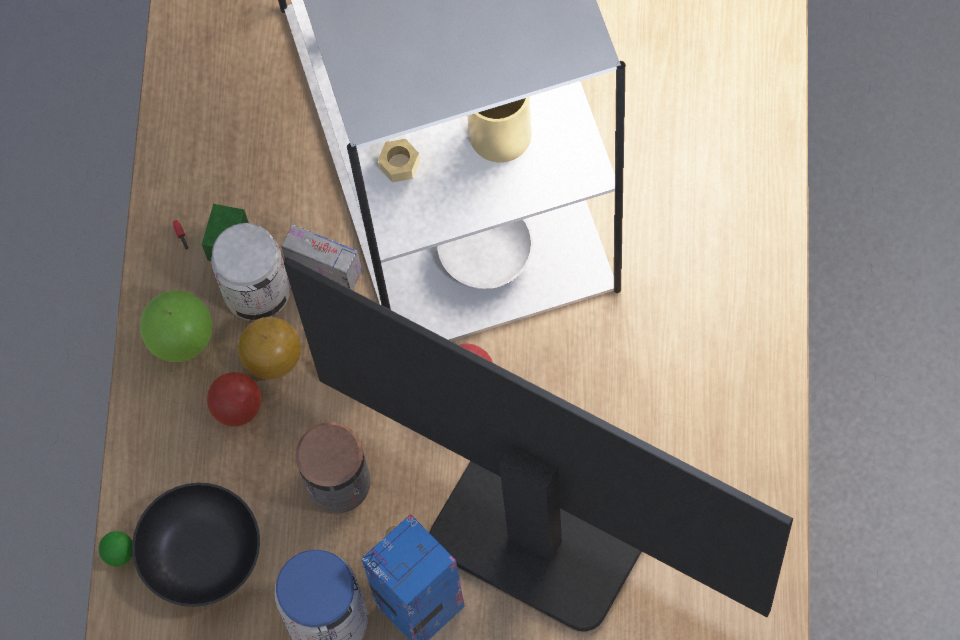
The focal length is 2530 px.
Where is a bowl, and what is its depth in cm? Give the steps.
Pixel: (196, 544)
Opposite edges: (151, 589), (241, 499)
Apparent size = √((241 − 151)² + (589 − 499)²) = 127 px
Actual size ≈ 14.1 cm
Distance = focal length × actual size ÷ apparent size = 2530 × 14.1 ÷ 127 = 280.9 cm
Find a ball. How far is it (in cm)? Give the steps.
Pixel: (234, 399)
Opposite edges: (222, 423), (246, 375)
Apparent size = √((246 − 222)² + (423 − 375)²) = 54 px
Actual size ≈ 6.1 cm
Distance = focal length × actual size ÷ apparent size = 2530 × 6.1 ÷ 54 = 285.8 cm
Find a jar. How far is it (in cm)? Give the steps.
Pixel: (250, 272)
Opposite edges: (217, 281), (283, 261)
Apparent size = √((283 − 217)² + (281 − 261)²) = 69 px
Actual size ≈ 7.8 cm
Distance = focal length × actual size ÷ apparent size = 2530 × 7.8 ÷ 69 = 286.0 cm
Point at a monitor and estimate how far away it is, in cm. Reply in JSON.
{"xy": [540, 470], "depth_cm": 257.9}
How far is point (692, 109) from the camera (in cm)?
302.8
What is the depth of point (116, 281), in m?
3.866
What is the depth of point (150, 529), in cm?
284.5
